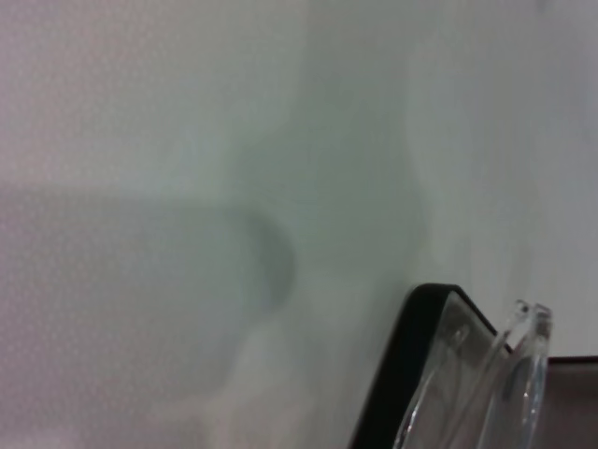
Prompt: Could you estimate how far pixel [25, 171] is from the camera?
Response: About 0.101 m.

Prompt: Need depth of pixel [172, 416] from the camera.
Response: Roughly 0.127 m.

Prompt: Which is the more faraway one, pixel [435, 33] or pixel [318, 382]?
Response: It would be pixel [435, 33].

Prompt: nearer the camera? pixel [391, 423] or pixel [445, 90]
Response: Going with pixel [391, 423].

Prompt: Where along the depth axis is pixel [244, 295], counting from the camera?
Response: I'd estimate 0.141 m.

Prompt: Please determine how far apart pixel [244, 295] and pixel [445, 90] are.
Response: Just about 0.116 m.

